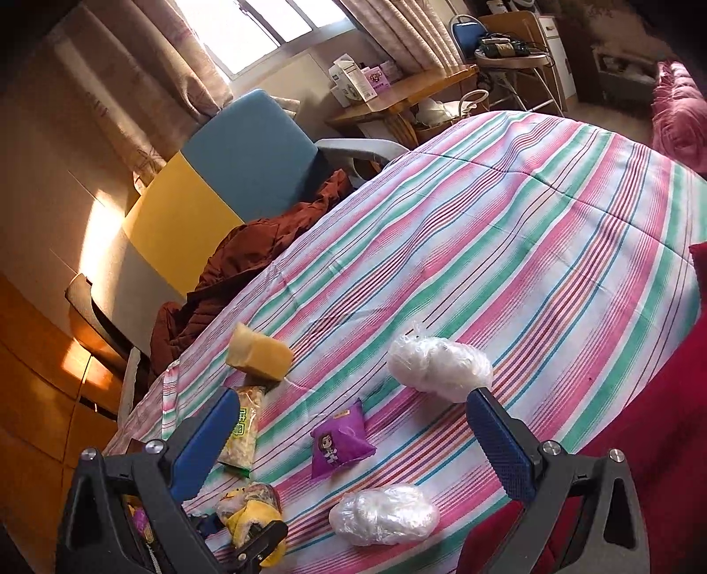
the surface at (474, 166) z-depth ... 0.325 m.
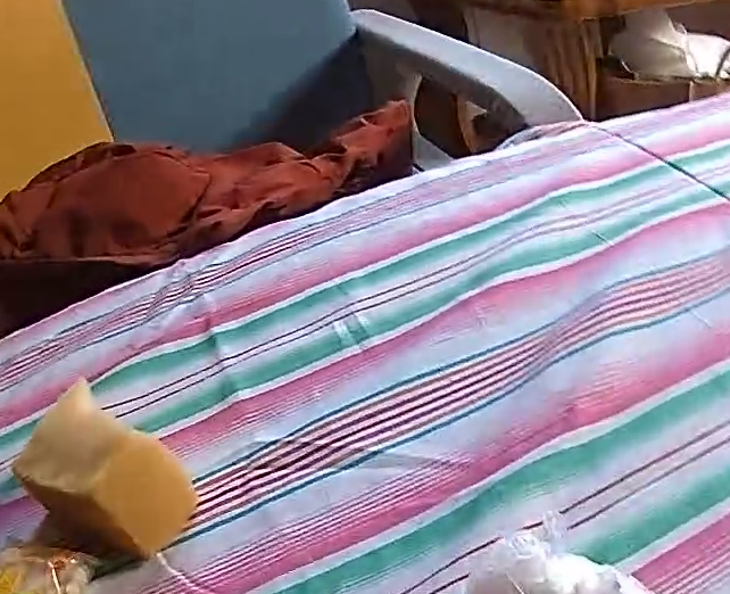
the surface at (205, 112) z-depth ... 0.938 m.
